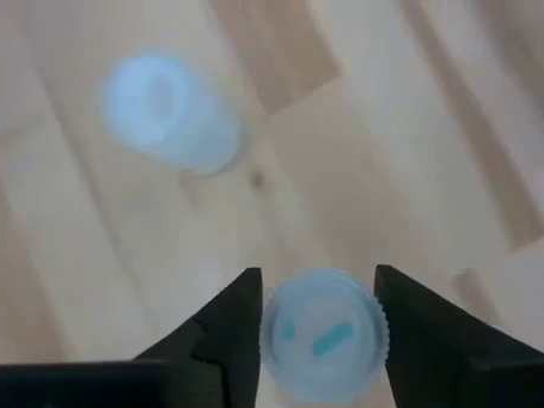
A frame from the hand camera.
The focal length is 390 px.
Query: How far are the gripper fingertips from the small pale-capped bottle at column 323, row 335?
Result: I estimate 1.9 cm.
